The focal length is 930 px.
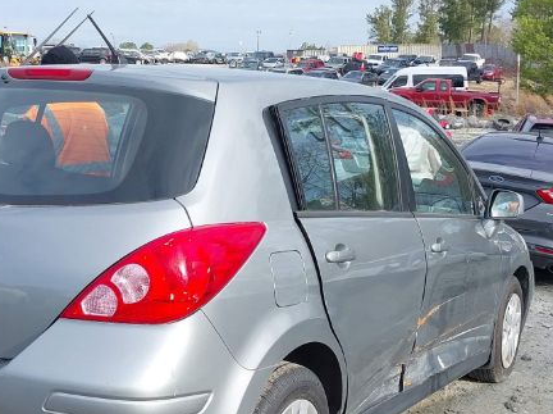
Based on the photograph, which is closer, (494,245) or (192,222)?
(192,222)

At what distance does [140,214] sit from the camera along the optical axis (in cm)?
300

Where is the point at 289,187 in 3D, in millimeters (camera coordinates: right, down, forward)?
(48, -71, 3515)

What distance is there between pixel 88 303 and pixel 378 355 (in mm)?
1542

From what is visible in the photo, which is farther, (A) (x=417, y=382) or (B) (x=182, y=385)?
(A) (x=417, y=382)

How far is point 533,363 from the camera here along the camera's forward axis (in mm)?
6543

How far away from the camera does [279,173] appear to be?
3.49m

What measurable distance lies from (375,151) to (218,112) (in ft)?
3.74

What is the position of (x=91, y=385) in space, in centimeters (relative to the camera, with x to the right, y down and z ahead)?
(-57, 55, 282)

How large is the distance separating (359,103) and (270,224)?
46.5 inches

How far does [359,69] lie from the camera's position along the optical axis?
61.3 m

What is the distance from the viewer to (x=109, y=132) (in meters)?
3.28

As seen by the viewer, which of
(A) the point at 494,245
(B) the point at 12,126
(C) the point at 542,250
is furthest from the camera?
(C) the point at 542,250

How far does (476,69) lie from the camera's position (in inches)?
2308

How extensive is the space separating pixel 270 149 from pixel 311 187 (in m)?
0.26

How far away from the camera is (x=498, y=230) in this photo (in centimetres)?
551

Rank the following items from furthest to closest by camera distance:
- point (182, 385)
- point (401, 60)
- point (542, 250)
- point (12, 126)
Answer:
point (401, 60) > point (542, 250) > point (12, 126) > point (182, 385)

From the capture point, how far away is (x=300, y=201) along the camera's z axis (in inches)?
140

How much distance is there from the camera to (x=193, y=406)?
9.60 ft

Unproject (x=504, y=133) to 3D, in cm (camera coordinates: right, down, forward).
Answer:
(241, -76, 1020)

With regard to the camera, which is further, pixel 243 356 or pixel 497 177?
pixel 497 177

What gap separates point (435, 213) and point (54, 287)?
2.29 meters

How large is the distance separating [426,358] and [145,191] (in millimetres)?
2062
